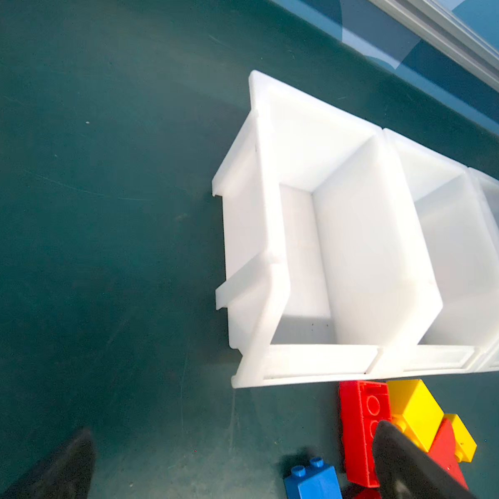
Q: From the viewpoint of someone looking out from the camera, is the yellow lego at [465, 444] on their left or right?
A: Right
Q: To back away from the yellow lego at [465, 444], should the gripper move toward the left or right side of the image?
A: Left
Q: If the blue brick at [312, 482] were removed, would the number of items to the left of the gripper, from the camera's view, go down?
A: No
